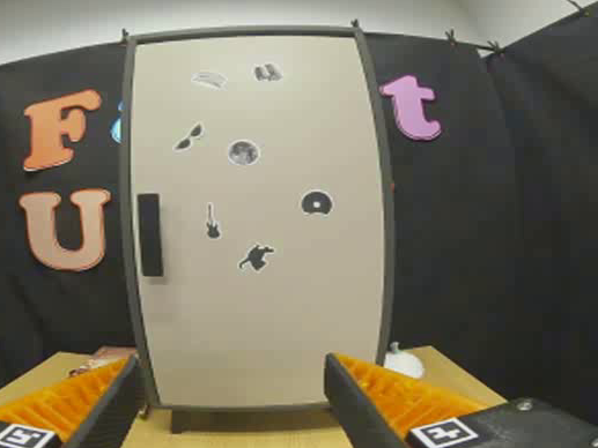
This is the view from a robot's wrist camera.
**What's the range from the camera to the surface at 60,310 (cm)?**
~92.0cm

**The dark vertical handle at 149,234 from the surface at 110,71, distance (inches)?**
~31.9in

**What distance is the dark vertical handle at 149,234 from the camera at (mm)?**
~486mm

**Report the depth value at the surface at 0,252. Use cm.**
~85.6cm

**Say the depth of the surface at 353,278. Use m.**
~0.537m

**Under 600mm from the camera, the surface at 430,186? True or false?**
false

